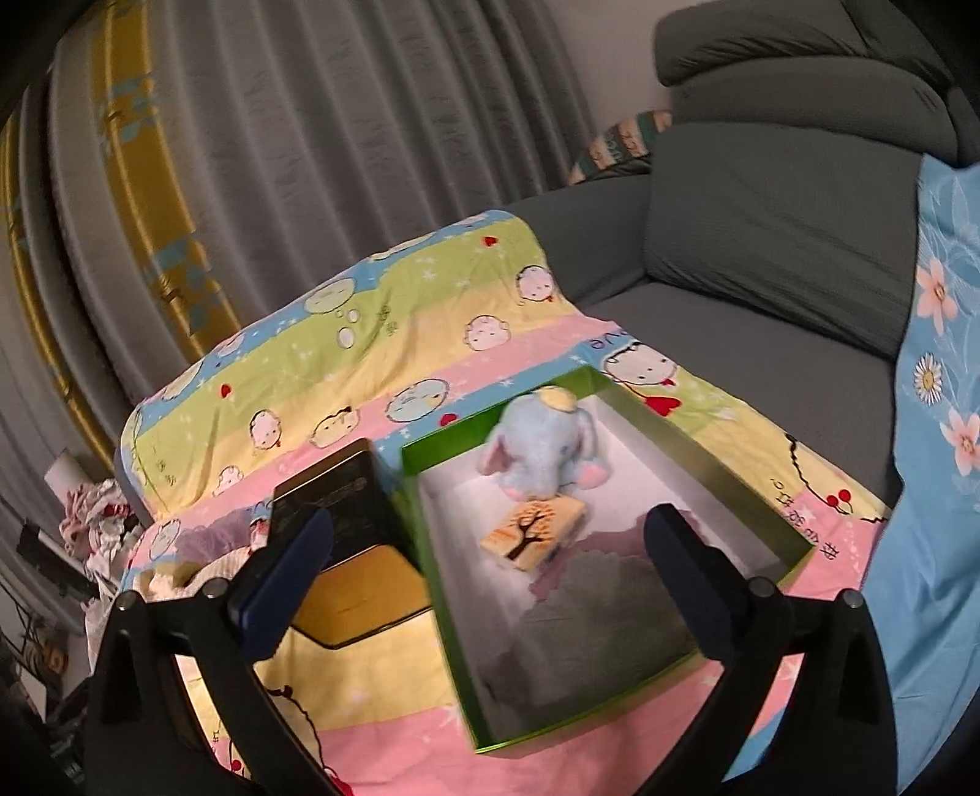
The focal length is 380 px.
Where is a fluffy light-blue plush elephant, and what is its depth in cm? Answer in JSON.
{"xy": [542, 440], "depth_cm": 27.8}
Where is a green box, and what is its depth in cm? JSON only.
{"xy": [641, 427], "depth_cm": 30.1}
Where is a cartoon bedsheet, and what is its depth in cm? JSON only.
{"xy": [447, 324], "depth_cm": 63.3}
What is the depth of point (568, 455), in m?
0.290
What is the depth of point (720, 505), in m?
0.219
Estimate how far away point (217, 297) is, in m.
0.852
